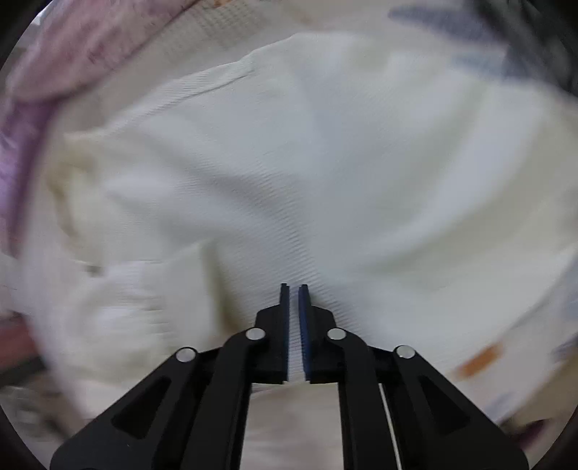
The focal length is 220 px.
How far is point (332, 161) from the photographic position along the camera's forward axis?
0.130 m

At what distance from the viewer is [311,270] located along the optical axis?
5.15 inches

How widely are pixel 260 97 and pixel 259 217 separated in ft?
0.289

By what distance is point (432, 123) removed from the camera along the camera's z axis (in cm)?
11.8

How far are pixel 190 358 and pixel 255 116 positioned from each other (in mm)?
145

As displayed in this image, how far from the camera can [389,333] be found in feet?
0.409

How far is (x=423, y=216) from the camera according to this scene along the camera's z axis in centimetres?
12.1

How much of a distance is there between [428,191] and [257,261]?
119 millimetres

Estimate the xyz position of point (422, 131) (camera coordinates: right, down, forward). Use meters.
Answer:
(0.090, -0.069, 0.120)

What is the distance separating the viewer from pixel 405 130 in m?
0.122

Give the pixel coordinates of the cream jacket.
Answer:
(289, 163)

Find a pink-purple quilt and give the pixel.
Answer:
[54, 65]

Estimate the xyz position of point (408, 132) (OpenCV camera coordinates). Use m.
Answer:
(0.079, -0.067, 0.121)

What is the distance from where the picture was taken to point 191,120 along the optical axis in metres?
0.144

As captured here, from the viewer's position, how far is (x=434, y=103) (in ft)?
0.384

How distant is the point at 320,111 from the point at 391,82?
6.2 cm
